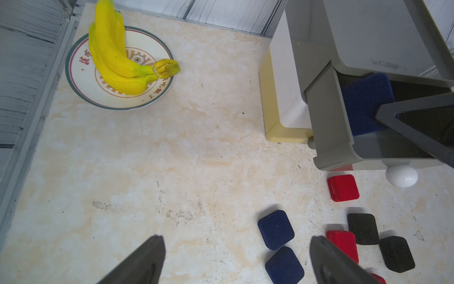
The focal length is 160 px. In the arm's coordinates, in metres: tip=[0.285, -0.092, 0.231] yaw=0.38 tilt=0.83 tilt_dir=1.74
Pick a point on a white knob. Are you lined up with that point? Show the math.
White knob: at (401, 175)
Where the gripper would land if it went straight down: (207, 220)
Gap right in the picture ~ 0.218 m
Gap up in the picture ~ 0.052 m
Picture right, in the arm's axes = (cos(yaw), sin(yaw)) = (cos(0.38), sin(0.38)) = (0.929, 0.371)
Picture up, in the arm's axes = (-sin(yaw), cos(yaw)) = (-0.371, 0.929)
Move = gap right * picture right + gap up * picture up = 0.218 * (0.929, 0.371) + 0.052 * (-0.371, 0.929) = (0.183, 0.129) m
New position = tip + move = (0.285, -0.092) + (0.183, 0.129) = (0.468, 0.037) m
Distance to move = sqrt(0.183**2 + 0.129**2) = 0.224 m
Lined up (within 0.02 m)? 0.224 >= 0.02, so no
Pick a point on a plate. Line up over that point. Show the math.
Plate: at (147, 49)
Where the gripper would land if it went straight down: (207, 220)
Gap right in the picture ~ -0.152 m
Gap up in the picture ~ 0.340 m
Picture right, in the arm's axes = (cos(yaw), sin(yaw)) = (cos(0.38), sin(0.38)) = (0.929, 0.371)
Picture up, in the arm's axes = (-sin(yaw), cos(yaw)) = (-0.371, 0.929)
Move = gap right * picture right + gap up * picture up = -0.152 * (0.929, 0.371) + 0.340 * (-0.371, 0.929) = (-0.267, 0.259) m
New position = tip + move = (0.285, -0.092) + (-0.267, 0.259) = (0.018, 0.167) m
Distance to move = sqrt((-0.267)**2 + 0.259**2) = 0.372 m
Lined up to begin with (within 0.02 m)? 0.372 >= 0.02, so no
